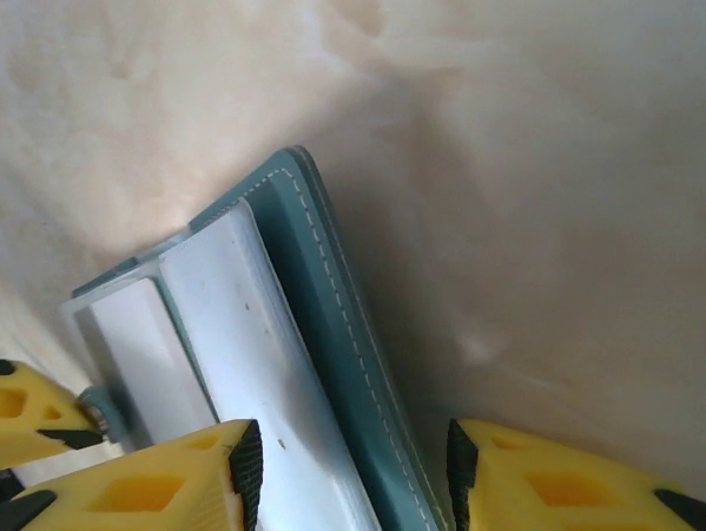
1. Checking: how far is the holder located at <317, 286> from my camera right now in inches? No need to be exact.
4 in
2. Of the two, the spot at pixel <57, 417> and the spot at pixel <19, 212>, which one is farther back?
the spot at pixel <19, 212>
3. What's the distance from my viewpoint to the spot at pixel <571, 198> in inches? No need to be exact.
3 in
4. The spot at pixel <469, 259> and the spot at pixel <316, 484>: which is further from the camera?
the spot at pixel <316, 484>
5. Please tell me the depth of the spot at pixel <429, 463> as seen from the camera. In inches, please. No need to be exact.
4 in
